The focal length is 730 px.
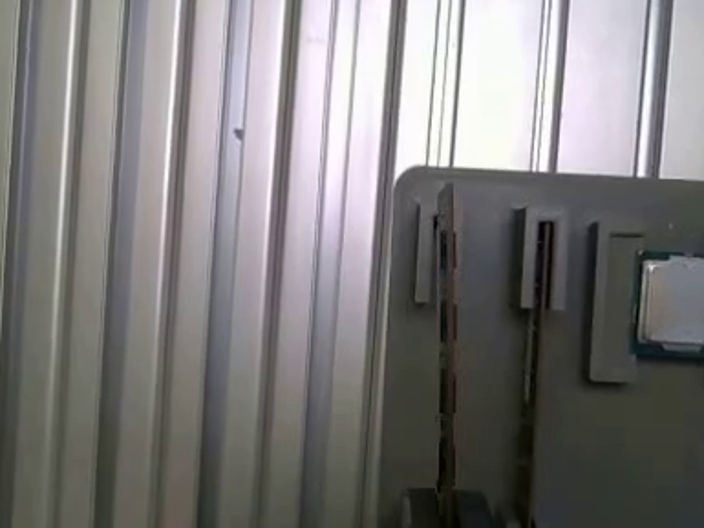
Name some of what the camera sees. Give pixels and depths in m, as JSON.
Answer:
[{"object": "processor chip", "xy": [682, 300], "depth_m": 0.251}]

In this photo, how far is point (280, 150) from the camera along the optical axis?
0.277 metres

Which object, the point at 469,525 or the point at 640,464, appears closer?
the point at 469,525

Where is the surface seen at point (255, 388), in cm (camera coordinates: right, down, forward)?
(-3.7, 4.8, 27.7)

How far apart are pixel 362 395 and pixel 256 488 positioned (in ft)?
0.179

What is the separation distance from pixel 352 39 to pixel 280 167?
2.18 inches

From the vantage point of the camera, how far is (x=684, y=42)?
10.58 inches

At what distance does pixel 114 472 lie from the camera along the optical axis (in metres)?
0.281

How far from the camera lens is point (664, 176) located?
0.267 m

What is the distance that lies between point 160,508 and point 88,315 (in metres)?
0.079

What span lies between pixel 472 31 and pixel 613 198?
82 millimetres

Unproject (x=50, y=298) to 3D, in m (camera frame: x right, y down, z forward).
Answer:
(-0.115, 0.014, 0.282)

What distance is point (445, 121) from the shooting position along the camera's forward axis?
274 mm

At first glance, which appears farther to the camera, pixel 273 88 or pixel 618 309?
pixel 273 88

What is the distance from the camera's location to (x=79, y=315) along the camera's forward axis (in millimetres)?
281

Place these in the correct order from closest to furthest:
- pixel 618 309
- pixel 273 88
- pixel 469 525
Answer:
1. pixel 469 525
2. pixel 618 309
3. pixel 273 88

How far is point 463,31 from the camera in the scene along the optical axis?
0.899ft

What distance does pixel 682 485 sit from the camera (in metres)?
0.262
